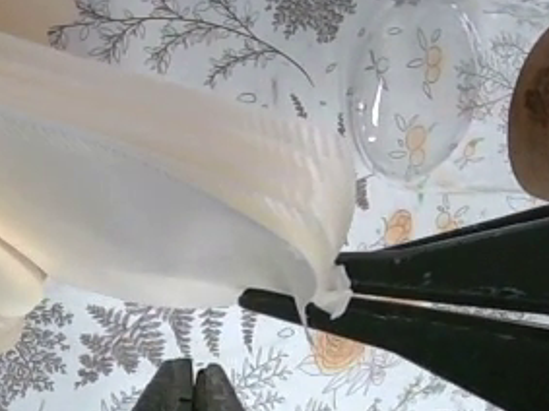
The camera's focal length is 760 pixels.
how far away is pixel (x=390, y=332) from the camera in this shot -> 142 millimetres
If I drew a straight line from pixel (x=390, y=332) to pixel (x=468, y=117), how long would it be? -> 265 millimetres
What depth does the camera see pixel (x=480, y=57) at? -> 383 millimetres
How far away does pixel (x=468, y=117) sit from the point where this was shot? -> 388 millimetres
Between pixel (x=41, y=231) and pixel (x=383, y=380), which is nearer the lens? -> pixel (x=41, y=231)
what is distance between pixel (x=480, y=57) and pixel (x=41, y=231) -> 294 millimetres
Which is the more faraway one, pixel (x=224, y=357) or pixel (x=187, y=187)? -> pixel (x=224, y=357)
